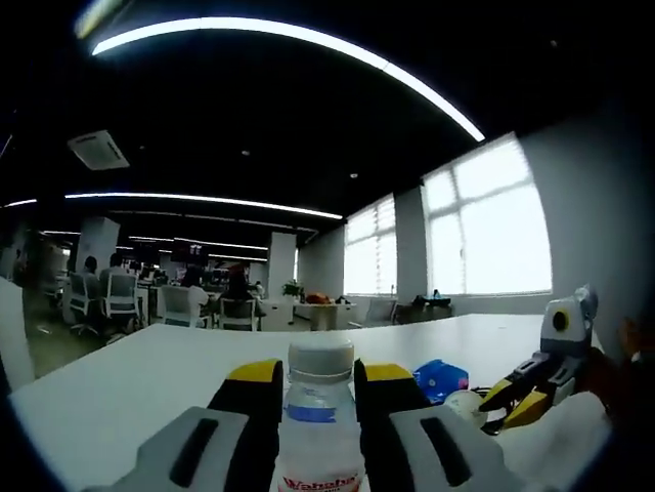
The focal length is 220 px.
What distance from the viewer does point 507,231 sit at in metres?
1.75

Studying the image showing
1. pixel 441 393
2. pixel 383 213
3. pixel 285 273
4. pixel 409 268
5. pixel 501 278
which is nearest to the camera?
pixel 441 393

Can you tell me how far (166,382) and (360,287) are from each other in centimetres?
419.6

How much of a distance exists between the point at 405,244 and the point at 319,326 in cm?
185.7

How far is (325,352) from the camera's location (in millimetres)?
94

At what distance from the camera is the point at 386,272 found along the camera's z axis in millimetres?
3684

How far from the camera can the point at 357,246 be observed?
4.60 m

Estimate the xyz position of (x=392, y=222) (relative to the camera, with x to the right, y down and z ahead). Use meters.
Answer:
(1.202, -0.628, 3.677)

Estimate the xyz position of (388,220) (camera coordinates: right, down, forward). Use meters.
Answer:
(1.161, -0.683, 3.791)

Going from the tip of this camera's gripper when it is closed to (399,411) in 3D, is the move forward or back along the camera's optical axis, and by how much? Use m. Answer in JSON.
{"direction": "back", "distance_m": 0.063}

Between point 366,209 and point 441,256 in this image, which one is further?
point 366,209

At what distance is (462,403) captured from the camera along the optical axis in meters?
0.18

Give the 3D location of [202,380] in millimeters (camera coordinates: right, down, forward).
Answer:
(-250, 249, 340)

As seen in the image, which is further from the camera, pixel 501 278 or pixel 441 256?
pixel 441 256

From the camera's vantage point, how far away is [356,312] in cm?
337.1

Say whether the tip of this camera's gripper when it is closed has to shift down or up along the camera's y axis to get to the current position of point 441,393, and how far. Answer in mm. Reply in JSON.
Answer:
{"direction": "down", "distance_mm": 179}

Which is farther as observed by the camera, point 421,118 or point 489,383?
point 421,118

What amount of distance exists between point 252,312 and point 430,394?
2506 mm

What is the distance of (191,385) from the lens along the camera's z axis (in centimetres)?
30.6

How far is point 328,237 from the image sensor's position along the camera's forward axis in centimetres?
582.7

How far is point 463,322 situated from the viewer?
1.19 metres

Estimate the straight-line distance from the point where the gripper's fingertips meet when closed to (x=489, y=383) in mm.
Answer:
454

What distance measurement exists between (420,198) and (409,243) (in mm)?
725

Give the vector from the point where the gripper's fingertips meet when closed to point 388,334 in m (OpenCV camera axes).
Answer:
(0.313, 0.318, 0.853)

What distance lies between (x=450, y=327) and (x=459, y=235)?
184.6 centimetres

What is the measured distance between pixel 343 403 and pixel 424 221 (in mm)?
3252

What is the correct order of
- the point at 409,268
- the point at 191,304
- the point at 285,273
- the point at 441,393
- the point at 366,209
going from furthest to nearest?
the point at 285,273 > the point at 366,209 > the point at 409,268 > the point at 191,304 > the point at 441,393
